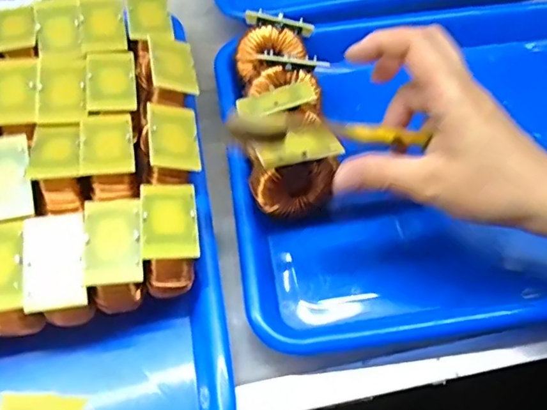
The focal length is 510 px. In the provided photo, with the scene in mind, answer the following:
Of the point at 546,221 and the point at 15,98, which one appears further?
the point at 15,98

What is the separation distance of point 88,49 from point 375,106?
21.0 centimetres

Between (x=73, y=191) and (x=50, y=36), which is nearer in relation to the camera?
(x=73, y=191)

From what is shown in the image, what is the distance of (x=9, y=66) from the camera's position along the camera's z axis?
32.8cm

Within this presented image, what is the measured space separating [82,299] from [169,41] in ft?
0.61

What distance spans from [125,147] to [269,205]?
9.3cm

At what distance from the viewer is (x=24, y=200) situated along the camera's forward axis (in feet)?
0.94

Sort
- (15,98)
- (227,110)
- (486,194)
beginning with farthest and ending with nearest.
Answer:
(227,110), (15,98), (486,194)

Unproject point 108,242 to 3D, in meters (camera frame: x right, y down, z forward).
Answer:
(-0.088, 0.020, 0.270)

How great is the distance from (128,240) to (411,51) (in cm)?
17.8

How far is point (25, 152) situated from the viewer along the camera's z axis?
297mm

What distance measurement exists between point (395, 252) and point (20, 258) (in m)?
0.23

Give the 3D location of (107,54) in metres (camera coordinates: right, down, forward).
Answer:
(-0.111, -0.100, 0.337)

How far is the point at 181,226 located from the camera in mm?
277

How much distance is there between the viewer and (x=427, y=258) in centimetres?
33.4

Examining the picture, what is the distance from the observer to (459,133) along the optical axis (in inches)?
9.81

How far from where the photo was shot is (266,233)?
331 millimetres

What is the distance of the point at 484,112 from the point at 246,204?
0.15 metres

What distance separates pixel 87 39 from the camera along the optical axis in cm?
34.5

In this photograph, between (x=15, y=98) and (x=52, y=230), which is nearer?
(x=52, y=230)

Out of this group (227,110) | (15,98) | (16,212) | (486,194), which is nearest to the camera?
(486,194)

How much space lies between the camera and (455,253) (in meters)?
0.33

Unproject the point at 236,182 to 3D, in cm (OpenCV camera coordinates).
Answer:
(-2.4, -1.4, 32.9)
